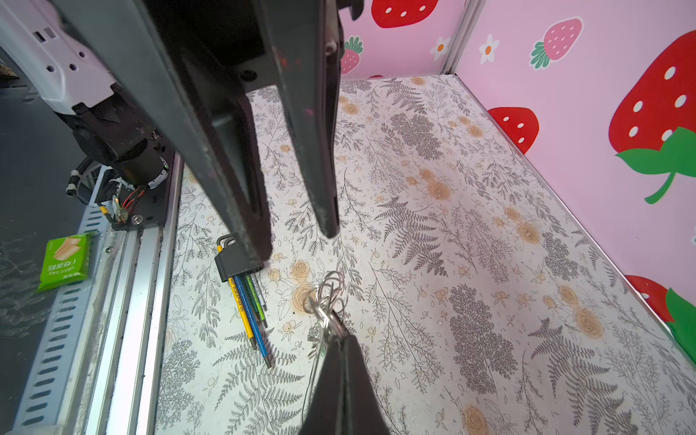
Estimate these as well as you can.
### Give the depth of pixel column 224, row 279 relative to the camera. Answer in a sentence.
Pixel column 224, row 279 sits 33.9 cm from the camera.

### depth from camera for pixel column 582, row 365
Answer in a sentence.
The distance between the camera and pixel column 582, row 365 comes out to 33.9 cm.

### Determine whether pixel column 360, row 266 is located at a distance greater than 20 cm from the camera.
Yes.

